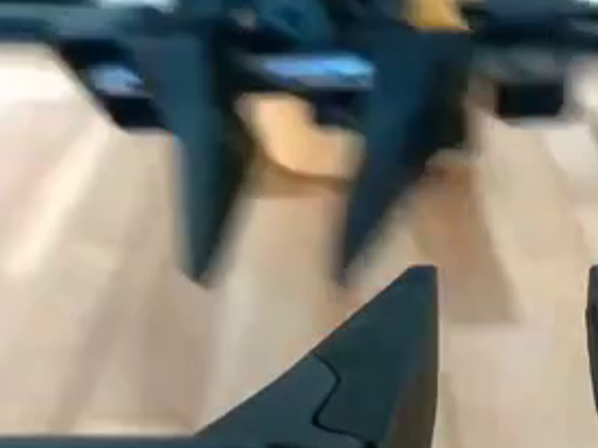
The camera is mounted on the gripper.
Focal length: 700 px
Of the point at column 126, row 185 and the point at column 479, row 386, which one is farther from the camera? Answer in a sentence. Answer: Of the point at column 479, row 386 and the point at column 126, row 185, the more remote from the camera is the point at column 126, row 185.
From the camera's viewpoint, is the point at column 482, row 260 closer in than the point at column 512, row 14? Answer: No
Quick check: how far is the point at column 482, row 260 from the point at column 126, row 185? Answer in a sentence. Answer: Taking depth into account, the point at column 482, row 260 and the point at column 126, row 185 are 7.7 inches apart.
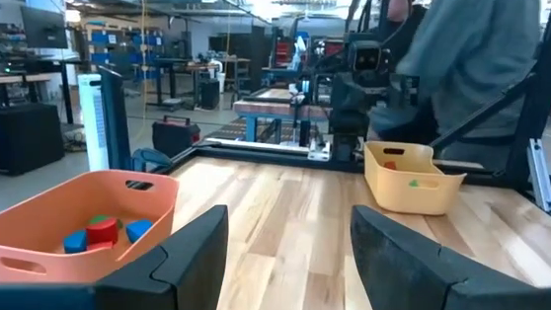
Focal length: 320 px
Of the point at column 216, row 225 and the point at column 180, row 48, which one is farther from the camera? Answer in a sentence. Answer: Of the point at column 180, row 48 and the point at column 216, row 225, the more remote from the camera is the point at column 180, row 48.
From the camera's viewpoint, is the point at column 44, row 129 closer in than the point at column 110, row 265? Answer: No
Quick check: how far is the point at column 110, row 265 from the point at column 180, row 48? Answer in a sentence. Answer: Taking depth into account, the point at column 110, row 265 and the point at column 180, row 48 are 190.5 inches apart.
